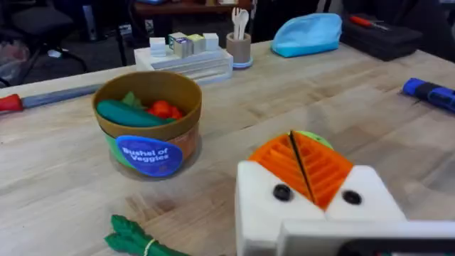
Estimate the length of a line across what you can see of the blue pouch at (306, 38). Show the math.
True size ≈ 9.6 cm
Endpoints: (303, 16), (309, 53)
Size in pixels = sqrt((309 - 303)^2 + (53 - 16)^2) = 37 px
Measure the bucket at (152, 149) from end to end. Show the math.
True size ≈ 11.9 cm
Endpoints: (96, 117), (197, 127)
Size in pixels = sqrt((197 - 96)^2 + (127 - 117)^2) = 101 px
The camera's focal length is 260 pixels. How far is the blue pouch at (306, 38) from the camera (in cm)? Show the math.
Distance from the camera = focal length * true size / size in pixels = 260 * 9.6 / 37 = 67.5 cm
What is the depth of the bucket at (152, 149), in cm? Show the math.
Distance from the camera = focal length * true size / size in pixels = 260 * 11.9 / 101 = 30.6 cm
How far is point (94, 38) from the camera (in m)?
2.861
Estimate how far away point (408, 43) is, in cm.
74.2
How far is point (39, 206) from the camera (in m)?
0.310
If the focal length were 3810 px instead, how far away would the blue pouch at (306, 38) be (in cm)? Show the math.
Distance from the camera = focal length * true size / size in pixels = 3810 * 9.6 / 37 = 988.5 cm
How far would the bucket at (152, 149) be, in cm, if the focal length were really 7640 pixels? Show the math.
Distance from the camera = focal length * true size / size in pixels = 7640 * 11.9 / 101 = 900.2 cm
